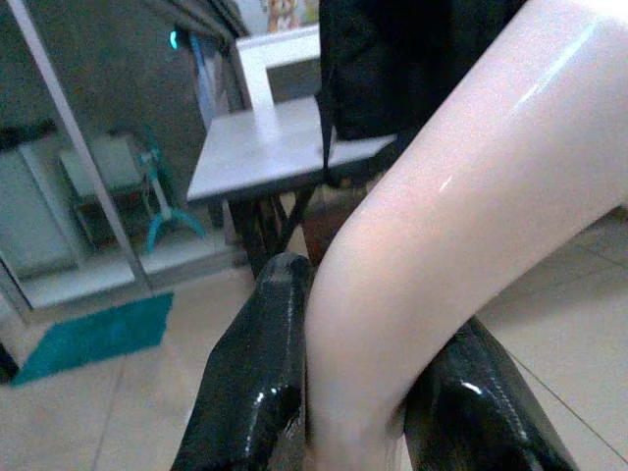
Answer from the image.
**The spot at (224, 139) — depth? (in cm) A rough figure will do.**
87

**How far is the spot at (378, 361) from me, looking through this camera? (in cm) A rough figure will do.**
6

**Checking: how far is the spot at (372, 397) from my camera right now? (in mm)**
64

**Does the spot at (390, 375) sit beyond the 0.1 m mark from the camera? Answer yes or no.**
no

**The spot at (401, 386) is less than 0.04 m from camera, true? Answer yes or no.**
no

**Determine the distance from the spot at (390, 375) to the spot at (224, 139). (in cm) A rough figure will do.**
86

